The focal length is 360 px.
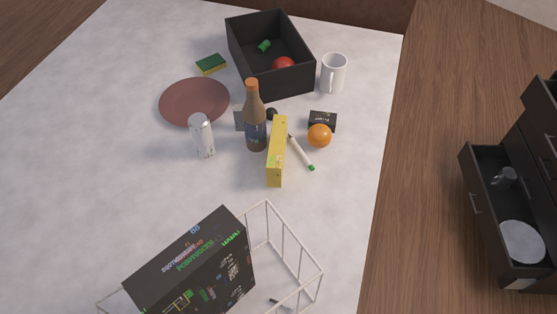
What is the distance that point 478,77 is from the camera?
2.373m

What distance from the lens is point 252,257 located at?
2.726ft

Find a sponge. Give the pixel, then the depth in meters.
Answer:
[211, 64], 1.192 meters

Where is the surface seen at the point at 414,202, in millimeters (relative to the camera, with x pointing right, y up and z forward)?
(684, -229, 1823)

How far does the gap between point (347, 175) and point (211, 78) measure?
0.536 metres

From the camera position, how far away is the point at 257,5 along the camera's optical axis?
1.462 meters

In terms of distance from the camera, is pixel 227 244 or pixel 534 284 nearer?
pixel 227 244

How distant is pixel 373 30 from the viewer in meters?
1.345

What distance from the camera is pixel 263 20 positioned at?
123.6 centimetres

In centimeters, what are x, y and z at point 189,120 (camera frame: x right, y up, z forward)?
(-22.0, 9.0, 90.1)

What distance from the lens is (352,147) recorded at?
1019 millimetres

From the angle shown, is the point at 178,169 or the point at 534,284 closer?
the point at 178,169

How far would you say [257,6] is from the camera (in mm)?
1465

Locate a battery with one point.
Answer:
[263, 47]

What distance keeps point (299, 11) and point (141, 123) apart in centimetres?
76.3

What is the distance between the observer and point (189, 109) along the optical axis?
110.2cm

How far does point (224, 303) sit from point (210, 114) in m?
0.562

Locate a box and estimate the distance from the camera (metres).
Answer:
(322, 119), 1.034 metres

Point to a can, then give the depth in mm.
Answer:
[202,134], 915 mm

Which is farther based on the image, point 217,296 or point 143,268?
point 217,296

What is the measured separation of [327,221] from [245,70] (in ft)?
1.665
